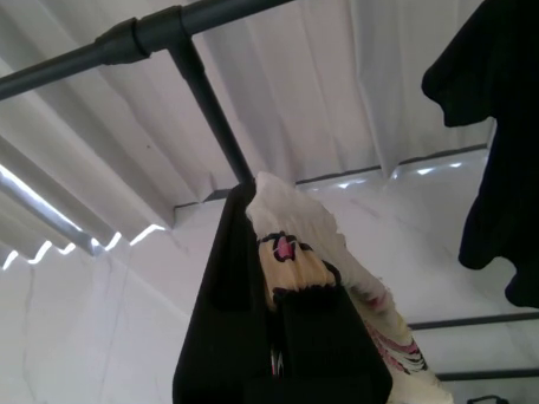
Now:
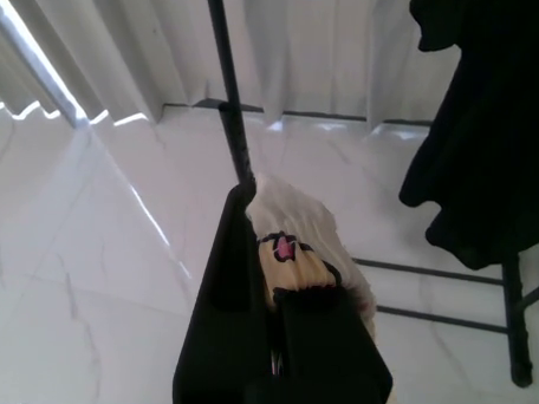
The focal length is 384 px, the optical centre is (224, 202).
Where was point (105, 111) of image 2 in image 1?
[118, 233]
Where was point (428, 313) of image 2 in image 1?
[533, 365]
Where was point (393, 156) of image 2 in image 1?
[418, 196]
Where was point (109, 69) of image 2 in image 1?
[112, 193]
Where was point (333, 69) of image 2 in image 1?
[332, 130]
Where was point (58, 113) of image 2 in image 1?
[73, 247]
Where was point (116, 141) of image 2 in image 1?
[137, 259]
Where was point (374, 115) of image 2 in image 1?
[387, 160]
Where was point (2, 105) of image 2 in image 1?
[16, 254]
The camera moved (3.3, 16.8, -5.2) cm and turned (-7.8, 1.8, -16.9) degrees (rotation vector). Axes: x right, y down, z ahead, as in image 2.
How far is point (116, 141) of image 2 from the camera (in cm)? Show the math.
In image 1: (137, 259)
Lens distortion: small
Without the rotation = (137, 259) rotated by (7.8, -1.8, 16.9) degrees = (120, 178)
Shift in y = 178 - 141 = 37 px
Pixels from centre = 178 - 202 = -24 px
Depth = (focal length * move down - pixels from centre * move ahead) / shift = (384 * 16.8 - (-24) * (-5.2)) / 37 = (6451.2 - 124.8) / 37 = 6326.4 / 37 = 171.0 cm
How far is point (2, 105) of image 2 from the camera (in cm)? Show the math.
In image 1: (16, 254)
Lens distortion: small
Without the rotation = (16, 254) rotated by (7.8, -1.8, 16.9) degrees = (1, 137)
Shift in y = 137 - 105 = 32 px
Pixels from centre = 137 - 202 = -65 px
Depth = (focal length * move down - pixels from centre * move ahead) / shift = (384 * 16.8 - (-65) * (-5.2)) / 32 = (6451.2 - 338) / 32 = 6113.2 / 32 = 191.0 cm
